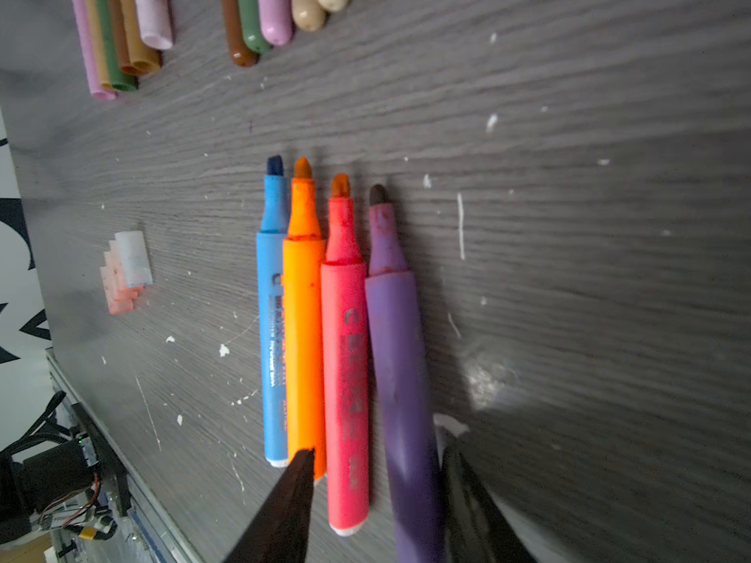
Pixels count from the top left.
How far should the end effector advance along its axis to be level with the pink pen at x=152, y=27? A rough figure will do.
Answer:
About 13 cm.
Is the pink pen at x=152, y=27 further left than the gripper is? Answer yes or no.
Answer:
Yes.
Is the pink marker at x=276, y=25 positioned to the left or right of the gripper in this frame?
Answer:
Left.
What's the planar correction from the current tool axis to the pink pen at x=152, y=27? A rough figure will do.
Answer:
11 cm to the left, then 12 cm up.
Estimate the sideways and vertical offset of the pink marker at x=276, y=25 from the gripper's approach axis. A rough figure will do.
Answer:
3 cm to the left, then 11 cm up.
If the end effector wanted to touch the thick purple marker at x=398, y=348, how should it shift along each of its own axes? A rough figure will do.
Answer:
1 cm to the right, then 3 cm up, then 1 cm forward.
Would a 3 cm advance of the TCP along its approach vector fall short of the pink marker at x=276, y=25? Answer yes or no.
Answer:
Yes.
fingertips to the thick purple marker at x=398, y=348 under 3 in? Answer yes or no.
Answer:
Yes.
